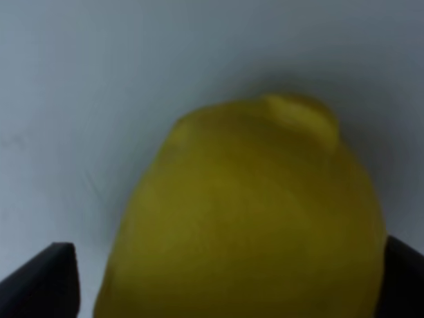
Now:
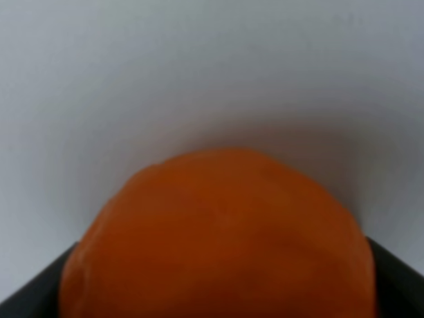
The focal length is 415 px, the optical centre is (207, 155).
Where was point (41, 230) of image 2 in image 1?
out of view
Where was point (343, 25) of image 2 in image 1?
out of view
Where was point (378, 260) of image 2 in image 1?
on the gripper
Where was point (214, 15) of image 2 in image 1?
out of view
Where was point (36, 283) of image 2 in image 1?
on the gripper
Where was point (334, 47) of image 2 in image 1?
out of view
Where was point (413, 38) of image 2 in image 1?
out of view
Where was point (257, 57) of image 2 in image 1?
out of view
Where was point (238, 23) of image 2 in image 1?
out of view
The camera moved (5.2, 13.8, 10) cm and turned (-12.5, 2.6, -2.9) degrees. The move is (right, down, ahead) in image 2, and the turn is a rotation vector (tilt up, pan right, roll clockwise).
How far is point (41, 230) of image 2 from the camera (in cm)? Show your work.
Match in image 1: out of view, so can't triangulate
Depth by eye ≈ 12.9 cm
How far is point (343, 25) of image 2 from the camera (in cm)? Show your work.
Match in image 1: out of view, so can't triangulate
Depth by eye ≈ 9.7 cm
